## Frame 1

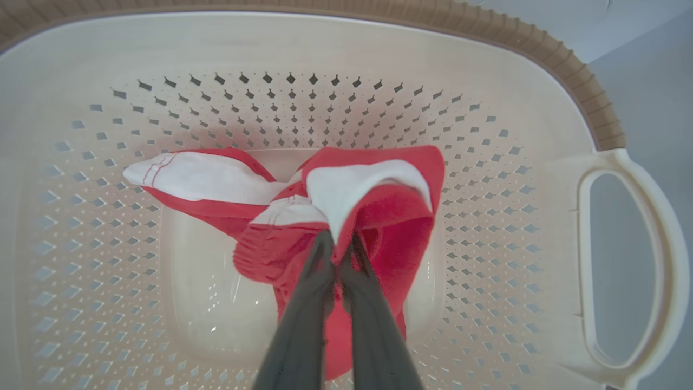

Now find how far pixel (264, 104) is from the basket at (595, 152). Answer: 166 mm
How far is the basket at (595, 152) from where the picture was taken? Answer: 117 mm
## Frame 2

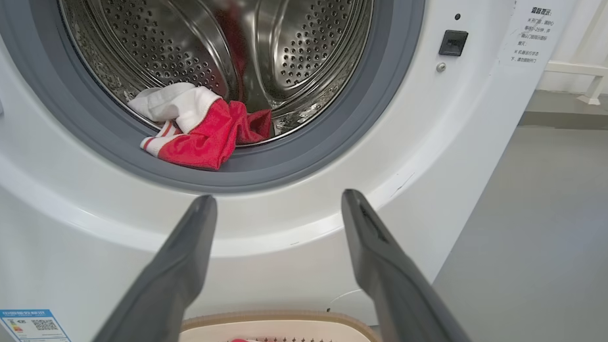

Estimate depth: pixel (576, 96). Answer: 1369 mm
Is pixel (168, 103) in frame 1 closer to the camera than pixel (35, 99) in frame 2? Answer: yes
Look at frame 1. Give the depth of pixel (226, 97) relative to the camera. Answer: 140 mm
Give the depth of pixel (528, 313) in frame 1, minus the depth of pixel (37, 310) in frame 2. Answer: -205 mm
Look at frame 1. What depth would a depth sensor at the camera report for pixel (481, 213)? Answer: 182 mm
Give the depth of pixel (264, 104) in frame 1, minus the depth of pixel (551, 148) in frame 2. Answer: -946 mm
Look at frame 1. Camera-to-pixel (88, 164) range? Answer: 140 mm
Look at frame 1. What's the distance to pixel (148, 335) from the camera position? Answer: 177 mm
